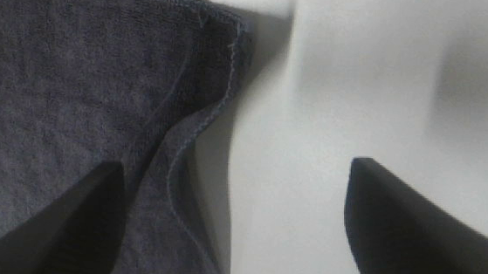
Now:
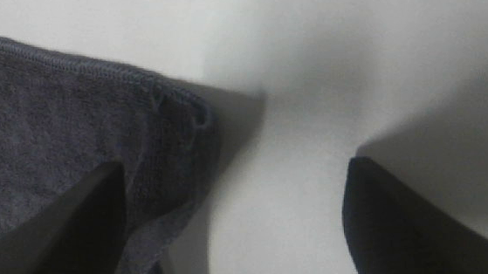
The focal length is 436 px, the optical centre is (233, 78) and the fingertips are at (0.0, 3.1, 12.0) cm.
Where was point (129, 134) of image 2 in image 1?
[174, 50]
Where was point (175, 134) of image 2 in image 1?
[214, 50]
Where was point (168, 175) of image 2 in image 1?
[203, 84]
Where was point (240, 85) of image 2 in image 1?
[274, 9]
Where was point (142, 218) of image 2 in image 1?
[179, 117]
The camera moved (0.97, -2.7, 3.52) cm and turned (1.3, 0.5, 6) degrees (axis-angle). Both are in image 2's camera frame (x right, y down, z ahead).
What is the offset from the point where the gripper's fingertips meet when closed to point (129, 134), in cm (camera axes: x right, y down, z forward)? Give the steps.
Match in image 1: (174, 50)
Lens distortion: small
Without the rotation = (174, 50) rotated by (-1.3, -0.5, -6) degrees = (168, 66)
Shift in y = 66 - 134 = -68 px
Pixels from centre = 66 - 78 = -12 px
Depth = (focal length · move down - pixels from centre · move ahead) / shift = (436 · (-2.7) - (-12) · 3.52) / (-68) = (-1177.2 - (-42.24)) / (-68) = -1134.96 / (-68) = 16.7 cm
Right of the camera = (x - centre x) · depth / focal length = (129 - 233) · 16.7 / 436 = -4.0 cm
Down from the camera = (y - centre y) · depth / focal length = (134 - 78) · 16.7 / 436 = 2.1 cm
Offset = (right, down, depth) - fingertips = (-4.0, 2.1, 16.7) - (0.0, 3.1, 12.0) = (-4.0, -1.0, 4.7) cm
Would the fingertips close on that exact spot? no
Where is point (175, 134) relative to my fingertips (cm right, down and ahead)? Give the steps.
Match in image 1: (214, 50)
Lens distortion: small
Without the rotation = (214, 50) rotated by (-1.3, -0.5, -6) degrees = (208, 62)
Shift in y = 62 - 134 = -72 px
Pixels from centre = 62 - 78 = -16 px
Depth = (focal length · move down - pixels from centre · move ahead) / shift = (436 · (-2.7) - (-16) · 3.52) / (-72) = (-1177.2 - (-56.32)) / (-72) = -1120.88 / (-72) = 15.6 cm
Right of the camera = (x - centre x) · depth / focal length = (175 - 233) · 15.6 / 436 = -2.1 cm
Down from the camera = (y - centre y) · depth / focal length = (134 - 78) · 15.6 / 436 = 2.0 cm
Offset = (right, down, depth) - fingertips = (-2.1, 2.0, 15.6) - (0.0, 3.1, 12.0) = (-2.1, -1.1, 3.6) cm
Would the fingertips close on that exact spot? no
